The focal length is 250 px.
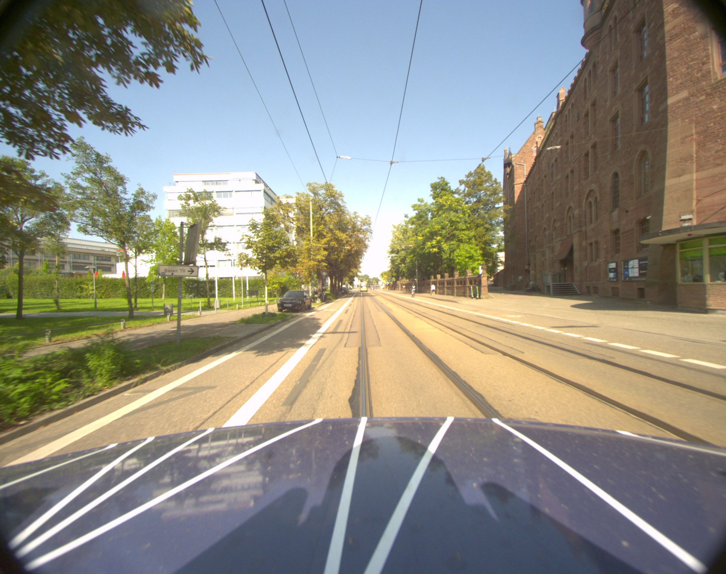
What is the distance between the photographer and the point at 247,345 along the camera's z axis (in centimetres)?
823

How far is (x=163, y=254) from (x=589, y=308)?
139 feet

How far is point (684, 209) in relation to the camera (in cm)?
1176

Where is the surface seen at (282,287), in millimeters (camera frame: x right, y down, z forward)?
(-12849, -296, 39971)

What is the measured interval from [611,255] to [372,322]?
1819cm

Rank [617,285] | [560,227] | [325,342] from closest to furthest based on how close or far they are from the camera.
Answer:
[325,342] → [617,285] → [560,227]

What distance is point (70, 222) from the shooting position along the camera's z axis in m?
11.4

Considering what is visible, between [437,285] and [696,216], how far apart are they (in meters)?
26.1

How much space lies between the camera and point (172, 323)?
12405 mm

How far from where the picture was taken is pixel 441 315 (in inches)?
546

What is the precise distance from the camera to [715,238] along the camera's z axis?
29.5ft

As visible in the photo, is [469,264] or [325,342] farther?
[469,264]

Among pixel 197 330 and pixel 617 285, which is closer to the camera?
pixel 197 330

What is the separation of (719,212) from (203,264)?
56.2 meters

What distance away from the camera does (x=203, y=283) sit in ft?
130

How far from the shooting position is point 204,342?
27.1 ft

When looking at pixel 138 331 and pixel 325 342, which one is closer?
pixel 325 342

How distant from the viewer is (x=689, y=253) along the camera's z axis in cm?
988

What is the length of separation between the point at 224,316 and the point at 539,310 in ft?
62.7

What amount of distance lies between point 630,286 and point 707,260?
295 inches

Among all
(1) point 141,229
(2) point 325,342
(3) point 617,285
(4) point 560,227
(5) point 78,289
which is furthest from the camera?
(5) point 78,289

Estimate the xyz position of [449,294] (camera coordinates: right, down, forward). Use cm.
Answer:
(1078, 66, 3210)

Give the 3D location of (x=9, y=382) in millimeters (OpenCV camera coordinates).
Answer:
(-4634, 1205, 3334)
